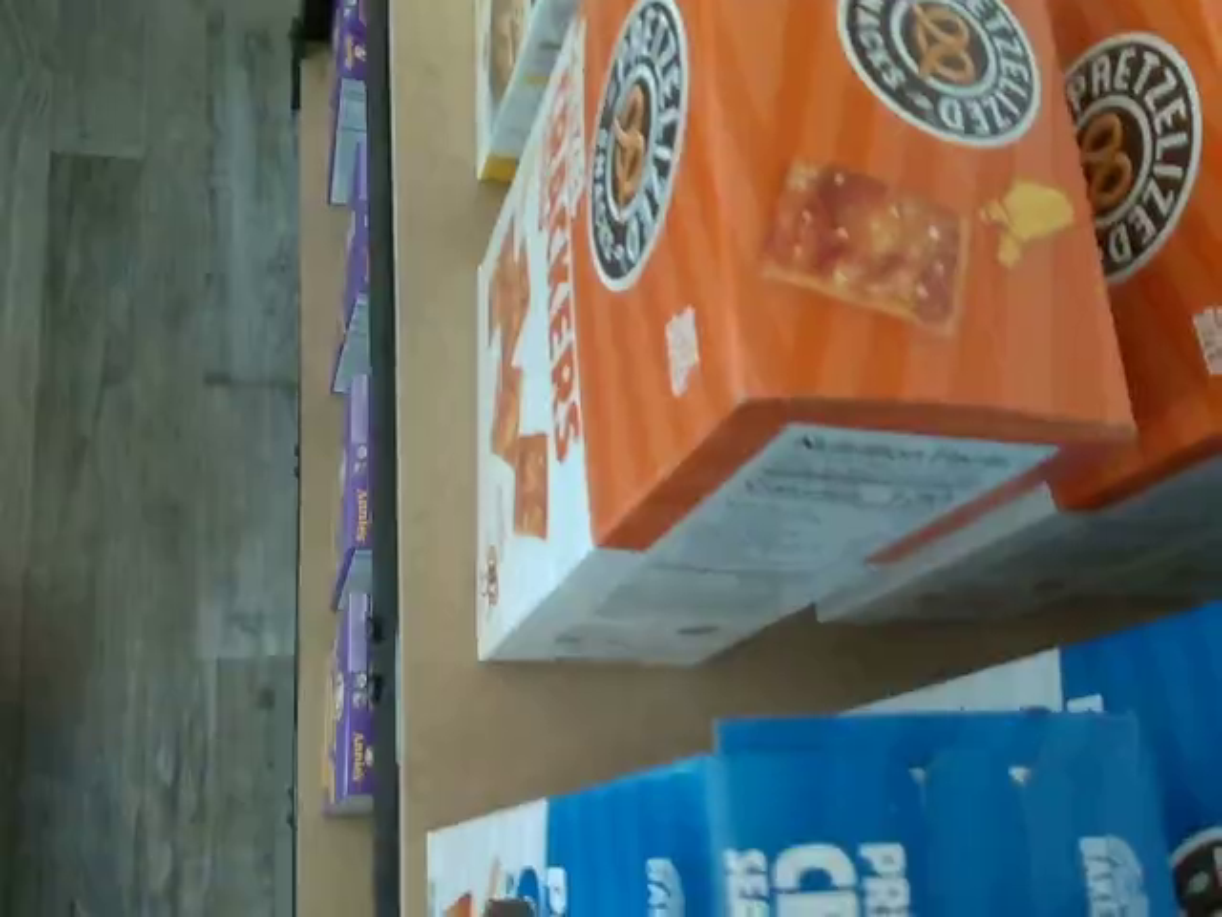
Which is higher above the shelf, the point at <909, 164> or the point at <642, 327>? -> The point at <909, 164>
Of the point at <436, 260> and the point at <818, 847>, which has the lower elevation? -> The point at <436, 260>
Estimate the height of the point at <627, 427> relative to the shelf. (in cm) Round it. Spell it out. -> Sixteen centimetres
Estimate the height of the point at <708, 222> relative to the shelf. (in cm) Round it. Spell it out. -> Twenty centimetres
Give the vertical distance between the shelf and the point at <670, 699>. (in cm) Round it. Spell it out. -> Zero centimetres
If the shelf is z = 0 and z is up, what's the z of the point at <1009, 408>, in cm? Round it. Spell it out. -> Twenty-one centimetres
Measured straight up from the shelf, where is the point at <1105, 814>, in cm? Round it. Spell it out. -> Twenty-one centimetres
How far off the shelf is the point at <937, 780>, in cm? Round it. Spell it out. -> Twenty-one centimetres
